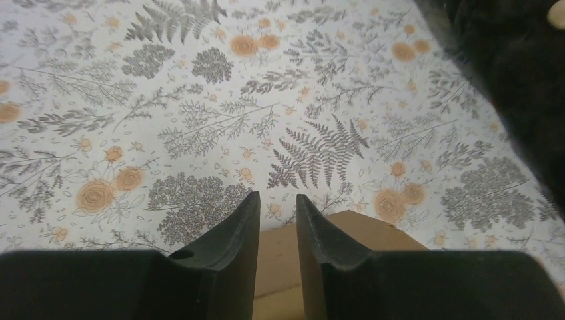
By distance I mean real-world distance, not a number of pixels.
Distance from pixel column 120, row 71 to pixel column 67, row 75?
2.6in.

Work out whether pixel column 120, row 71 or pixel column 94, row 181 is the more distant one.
Pixel column 120, row 71.

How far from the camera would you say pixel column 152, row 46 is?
16.3in.

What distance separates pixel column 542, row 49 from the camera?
14.2in.

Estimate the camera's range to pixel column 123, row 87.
15.2in.

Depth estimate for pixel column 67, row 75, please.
15.0in.

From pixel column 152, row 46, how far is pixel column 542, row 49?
20.6in.

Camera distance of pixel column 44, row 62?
15.1in.

